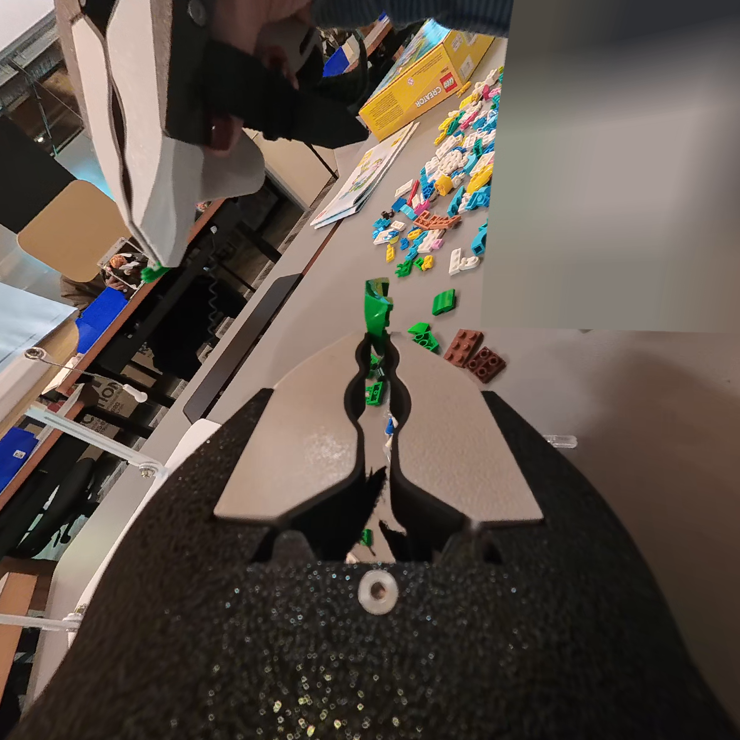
> Which is farther out, the yellow cardboard box at (425, 85) or the spot at (327, 404)?
The yellow cardboard box at (425, 85).
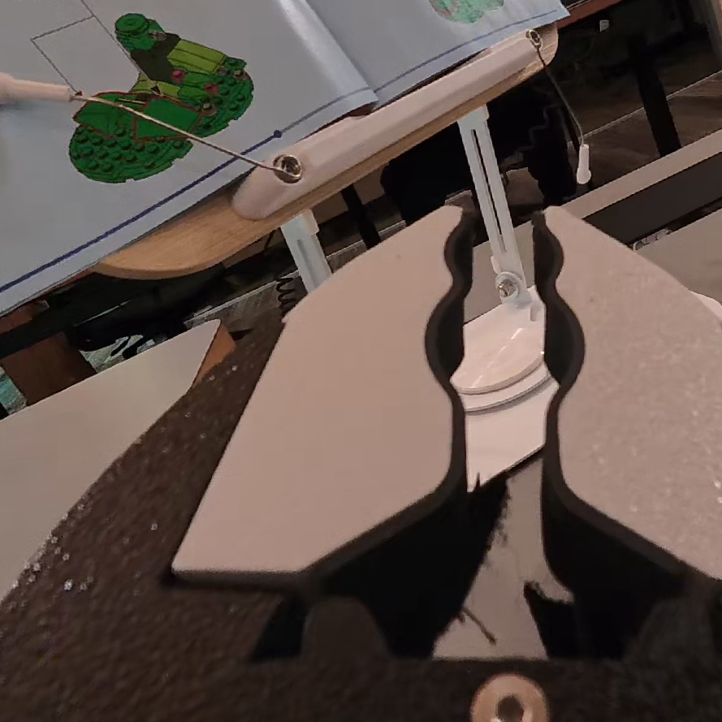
> Which is farther out, the spot at (222, 122) or the spot at (669, 466)?
The spot at (222, 122).
